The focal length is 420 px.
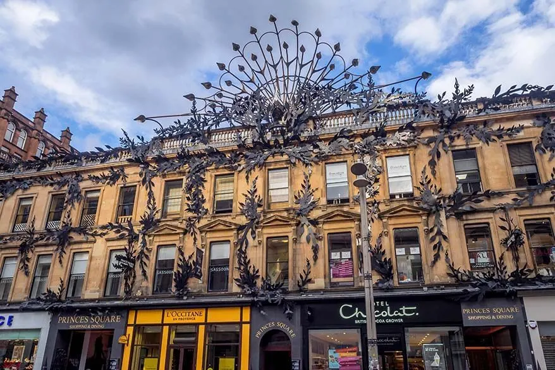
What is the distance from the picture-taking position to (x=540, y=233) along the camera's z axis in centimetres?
1661

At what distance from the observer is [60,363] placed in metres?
19.9

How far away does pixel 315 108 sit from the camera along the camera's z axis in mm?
20969

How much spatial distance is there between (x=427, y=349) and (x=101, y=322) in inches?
568

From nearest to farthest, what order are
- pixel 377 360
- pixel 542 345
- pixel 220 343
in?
pixel 377 360 → pixel 542 345 → pixel 220 343

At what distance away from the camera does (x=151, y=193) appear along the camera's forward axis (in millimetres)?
21672

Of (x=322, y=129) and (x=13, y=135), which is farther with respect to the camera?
(x=13, y=135)

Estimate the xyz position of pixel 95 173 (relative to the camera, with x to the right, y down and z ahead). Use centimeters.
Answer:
(-1019, -64, 2353)

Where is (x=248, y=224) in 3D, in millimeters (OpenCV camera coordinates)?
(-1355, 1807, 19359)

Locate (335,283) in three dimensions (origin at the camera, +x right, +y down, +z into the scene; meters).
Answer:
(2.46, 4.13, 17.69)

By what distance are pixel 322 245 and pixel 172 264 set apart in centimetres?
724

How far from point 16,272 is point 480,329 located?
22724mm

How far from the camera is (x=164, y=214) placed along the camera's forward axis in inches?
837

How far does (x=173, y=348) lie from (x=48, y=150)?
123 ft

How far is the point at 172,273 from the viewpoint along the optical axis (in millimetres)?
19797

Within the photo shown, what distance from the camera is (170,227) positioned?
2028 cm

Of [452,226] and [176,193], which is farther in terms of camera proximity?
[176,193]

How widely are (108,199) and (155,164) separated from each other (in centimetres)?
319

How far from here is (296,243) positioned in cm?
1859

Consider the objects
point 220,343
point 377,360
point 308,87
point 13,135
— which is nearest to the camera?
point 377,360

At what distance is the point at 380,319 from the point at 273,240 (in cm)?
567

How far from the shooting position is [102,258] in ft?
69.3

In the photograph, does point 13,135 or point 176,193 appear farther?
point 13,135
